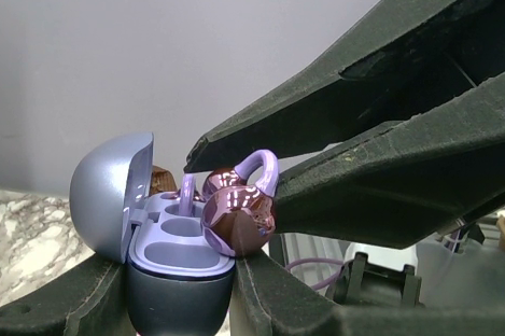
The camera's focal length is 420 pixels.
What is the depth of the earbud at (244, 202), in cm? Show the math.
Physical span ≈ 1.6 cm
Opposite edges: (205, 201), (273, 203)
Span in the image = √((273 − 205)² + (203 − 201)²) = 68 px
Distance = focal length × physical span ÷ span in the image = 420 × 1.6 ÷ 68 = 9.9 cm
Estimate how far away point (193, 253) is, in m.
0.10
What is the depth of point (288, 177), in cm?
11.2
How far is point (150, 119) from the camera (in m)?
0.69
